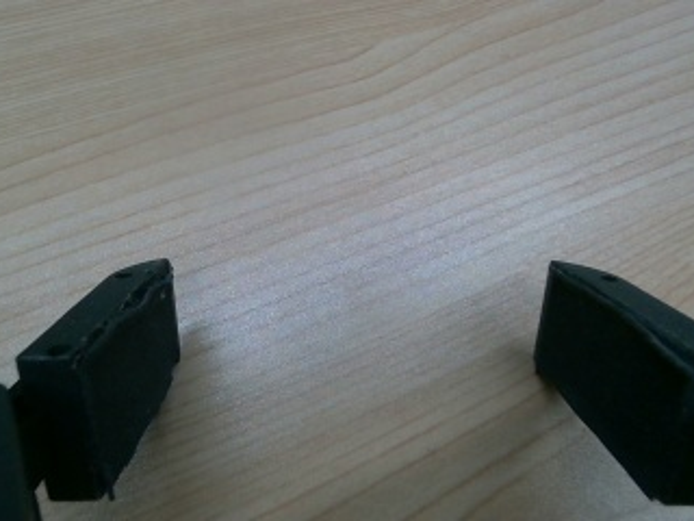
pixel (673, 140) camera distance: 14.0 centimetres
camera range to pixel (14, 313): 10.2 centimetres
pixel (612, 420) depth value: 7.7 centimetres
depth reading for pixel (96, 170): 12.2 centimetres
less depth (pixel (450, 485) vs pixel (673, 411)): pixel (673, 411)
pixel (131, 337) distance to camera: 6.9 centimetres
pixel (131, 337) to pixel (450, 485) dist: 6.7 centimetres
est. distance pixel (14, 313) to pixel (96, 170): 4.3 centimetres
